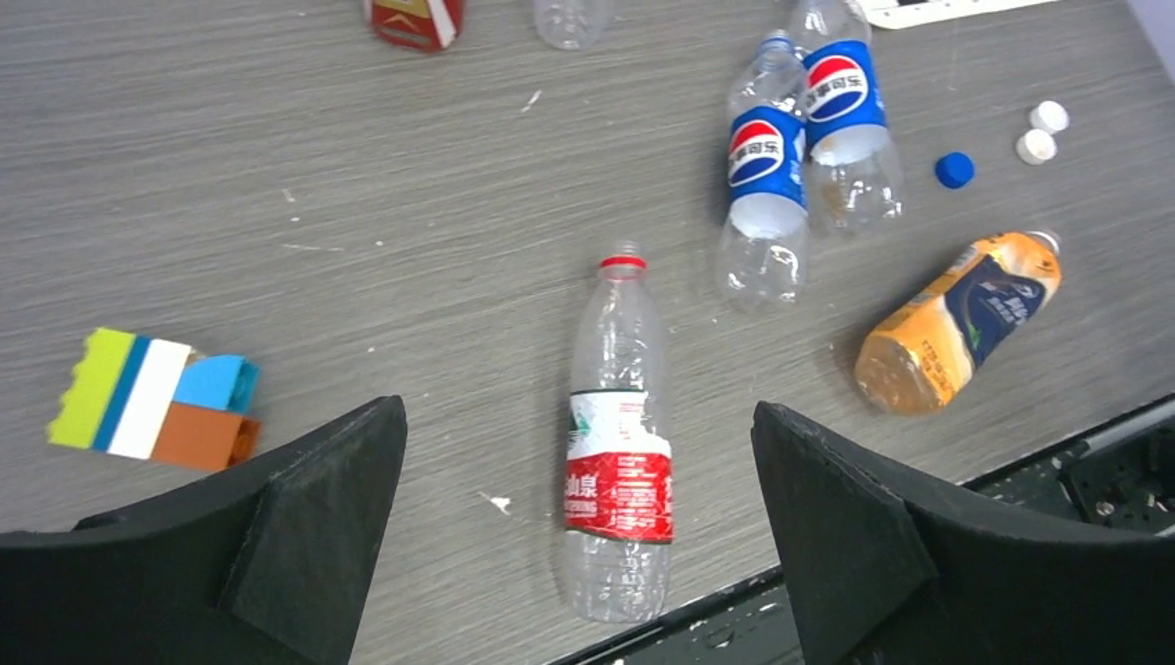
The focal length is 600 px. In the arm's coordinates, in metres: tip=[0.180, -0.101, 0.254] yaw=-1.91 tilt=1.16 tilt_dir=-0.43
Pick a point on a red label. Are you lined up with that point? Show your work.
Red label: at (618, 495)
Going straight down, the gripper lands at: (501, 466)
Error right in the image ≈ 0.061 m
Error up in the image ≈ -0.019 m
Image right, in the arm's axes = (cos(yaw), sin(yaw)) = (cos(-1.91), sin(-1.91)) = (-0.333, -0.943)
Image up, in the arm's axes = (-sin(yaw), cos(yaw)) = (0.943, -0.333)
Move = error right × image right + error up × image up = 0.061 × (-0.333, -0.943) + (-0.019) × (0.943, -0.333) = (-0.038, -0.051) m
New position = tip + move = (0.180, -0.101) + (-0.038, -0.051) = (0.142, -0.152) m
Distance to move = √((-0.038)² + (-0.051)²) = 0.064 m
Lined up (within 0.02 m)? 0.064 ≥ 0.02, so no
